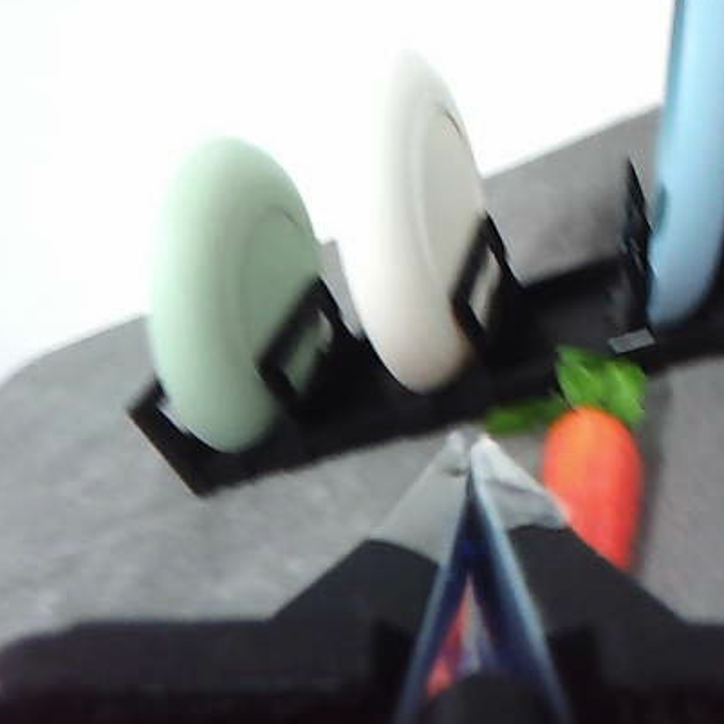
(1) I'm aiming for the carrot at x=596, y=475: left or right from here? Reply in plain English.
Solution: Measured against the claw, the carrot at x=596, y=475 lies right.
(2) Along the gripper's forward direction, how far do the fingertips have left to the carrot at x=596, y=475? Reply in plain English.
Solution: Ignoring sideways offset, the carrot at x=596, y=475 is ahead of the fingertips along the gripper's pointing direction by 175 millimeters.
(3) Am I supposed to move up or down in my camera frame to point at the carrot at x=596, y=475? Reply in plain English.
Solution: In the camera picture, the vertical way to aim at the carrot at x=596, y=475 is down.
